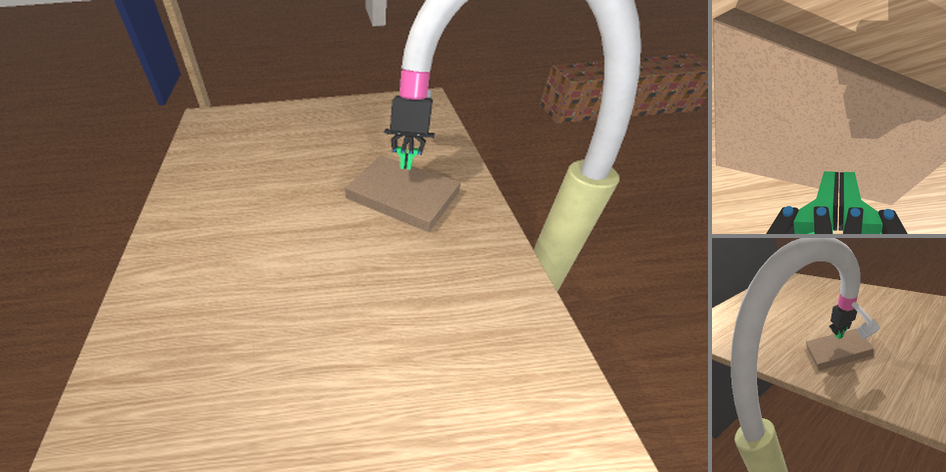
Q1. depth of pixel (928, 83) relative to pixel (911, 27), how much more
Answer in cm.
A1. roughly 2.4 centimetres

Q2. how far away is pixel (874, 18) from the camera in this shot
Answer in cm.
A2. roughly 11.7 centimetres

Q3. Give me the direct distance from pixel (925, 69) to the box located at (827, 112). Answer in cm.
A3. roughly 7.5 centimetres

Q4. So how much further back is pixel (932, 155) than the box located at (827, 112), then? Answer in cm.
A4. roughly 2.2 centimetres

Q5. Can you tell how far pixel (925, 69) is from the camera? Answer in cm.
A5. roughly 13.5 centimetres

